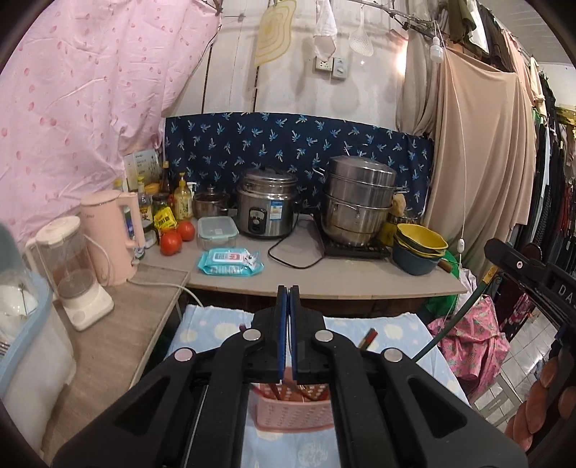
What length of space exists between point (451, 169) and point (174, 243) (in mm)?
1318

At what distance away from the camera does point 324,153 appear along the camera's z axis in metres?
1.016

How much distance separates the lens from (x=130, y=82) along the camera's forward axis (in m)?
0.545

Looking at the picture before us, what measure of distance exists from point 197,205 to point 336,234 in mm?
634

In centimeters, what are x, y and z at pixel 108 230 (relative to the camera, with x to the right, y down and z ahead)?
(-45.3, -0.8, 42.1)

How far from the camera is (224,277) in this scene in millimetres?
638

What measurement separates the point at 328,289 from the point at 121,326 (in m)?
0.576

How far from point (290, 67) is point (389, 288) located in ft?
3.716

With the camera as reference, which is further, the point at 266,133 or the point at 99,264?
the point at 266,133

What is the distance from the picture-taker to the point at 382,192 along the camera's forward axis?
72.9cm

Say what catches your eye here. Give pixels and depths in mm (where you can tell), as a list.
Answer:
- steamer pot [356, 202]: 746 mm
- red-tipped chopstick [368, 338]
- counter [360, 281]: 704 mm
- wipes pack [230, 263]: 650 mm
- pink perforated utensil basket [295, 410]: 230 mm
- blue spotted cloth [400, 328]: 538 mm

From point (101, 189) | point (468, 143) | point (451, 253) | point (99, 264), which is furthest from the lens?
point (451, 253)

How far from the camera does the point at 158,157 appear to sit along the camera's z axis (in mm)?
987

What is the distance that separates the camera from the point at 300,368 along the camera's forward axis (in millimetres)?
66

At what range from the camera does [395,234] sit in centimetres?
82.6

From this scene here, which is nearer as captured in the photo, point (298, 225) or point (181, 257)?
point (181, 257)

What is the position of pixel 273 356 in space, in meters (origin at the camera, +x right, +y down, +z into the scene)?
(-0.005, 0.044, 0.071)

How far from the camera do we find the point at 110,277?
1.484 ft
